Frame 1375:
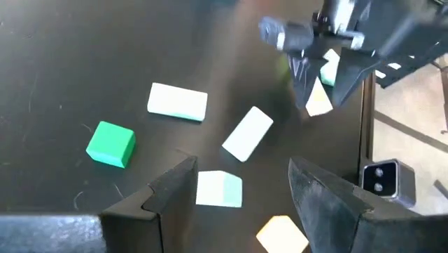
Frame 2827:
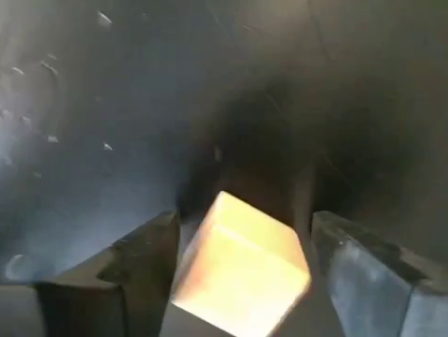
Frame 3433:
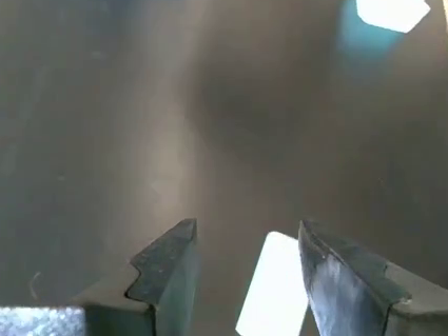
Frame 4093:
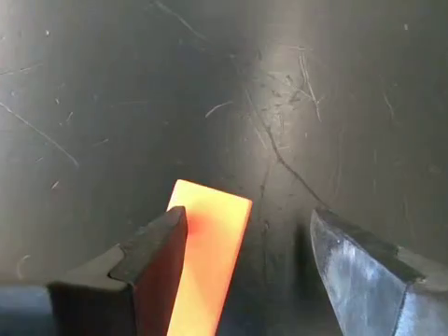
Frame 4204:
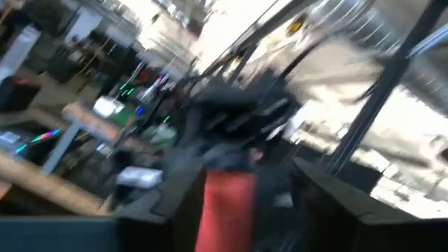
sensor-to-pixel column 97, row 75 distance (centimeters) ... 440
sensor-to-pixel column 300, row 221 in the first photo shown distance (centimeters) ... 25
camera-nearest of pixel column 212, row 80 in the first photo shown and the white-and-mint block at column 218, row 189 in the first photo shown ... white-and-mint block at column 218, row 189 in the first photo shown
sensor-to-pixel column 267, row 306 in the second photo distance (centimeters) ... 8
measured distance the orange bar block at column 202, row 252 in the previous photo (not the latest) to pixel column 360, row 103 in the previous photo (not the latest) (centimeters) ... 9
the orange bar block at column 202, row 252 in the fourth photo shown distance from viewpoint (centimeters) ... 11
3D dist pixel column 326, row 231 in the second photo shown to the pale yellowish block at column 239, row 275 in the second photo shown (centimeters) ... 3
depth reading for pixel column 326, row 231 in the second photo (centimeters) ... 9
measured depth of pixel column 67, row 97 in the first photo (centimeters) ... 23
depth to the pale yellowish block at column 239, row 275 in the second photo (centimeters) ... 8
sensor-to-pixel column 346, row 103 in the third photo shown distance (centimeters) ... 26
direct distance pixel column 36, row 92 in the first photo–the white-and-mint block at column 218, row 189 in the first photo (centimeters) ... 20
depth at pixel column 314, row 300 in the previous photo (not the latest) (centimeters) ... 11
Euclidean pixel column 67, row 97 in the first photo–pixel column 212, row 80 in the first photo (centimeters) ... 16
